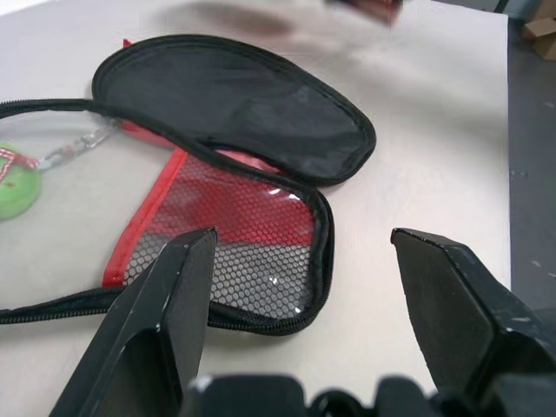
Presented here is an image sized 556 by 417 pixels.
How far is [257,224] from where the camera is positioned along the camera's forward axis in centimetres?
21.6

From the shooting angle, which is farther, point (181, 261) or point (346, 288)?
point (346, 288)

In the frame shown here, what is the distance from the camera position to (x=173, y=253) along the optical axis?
0.077 m

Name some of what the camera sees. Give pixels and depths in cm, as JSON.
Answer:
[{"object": "case", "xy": [234, 148], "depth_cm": 25.2}]

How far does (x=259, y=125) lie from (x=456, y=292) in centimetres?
22.9

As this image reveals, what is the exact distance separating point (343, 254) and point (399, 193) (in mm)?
79

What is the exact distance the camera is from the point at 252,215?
21.9 centimetres

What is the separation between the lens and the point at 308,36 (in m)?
0.436

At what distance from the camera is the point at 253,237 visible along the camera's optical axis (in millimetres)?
209

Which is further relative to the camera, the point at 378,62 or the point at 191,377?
the point at 378,62

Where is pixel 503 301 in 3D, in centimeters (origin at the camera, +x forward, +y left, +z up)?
(6.4, -4.3, -1.7)

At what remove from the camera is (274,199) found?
0.231 m

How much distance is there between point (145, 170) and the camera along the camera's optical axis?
0.812ft

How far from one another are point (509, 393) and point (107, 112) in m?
0.294

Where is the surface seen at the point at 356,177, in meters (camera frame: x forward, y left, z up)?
(0.266, -0.062, 0.026)

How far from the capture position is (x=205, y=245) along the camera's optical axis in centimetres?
9.1

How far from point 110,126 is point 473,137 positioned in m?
0.322

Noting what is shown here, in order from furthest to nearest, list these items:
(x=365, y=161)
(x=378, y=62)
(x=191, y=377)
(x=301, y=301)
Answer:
(x=378, y=62)
(x=365, y=161)
(x=301, y=301)
(x=191, y=377)
